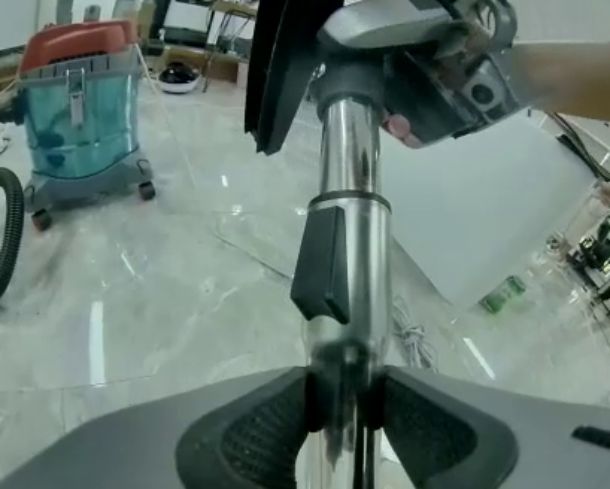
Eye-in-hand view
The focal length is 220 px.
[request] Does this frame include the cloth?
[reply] no
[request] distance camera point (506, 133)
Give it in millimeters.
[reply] It's roughly 444 millimeters from the lens.
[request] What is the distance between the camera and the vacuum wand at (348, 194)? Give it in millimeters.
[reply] That's 112 millimeters.
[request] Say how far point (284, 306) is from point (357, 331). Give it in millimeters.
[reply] Somewhere around 383 millimeters.
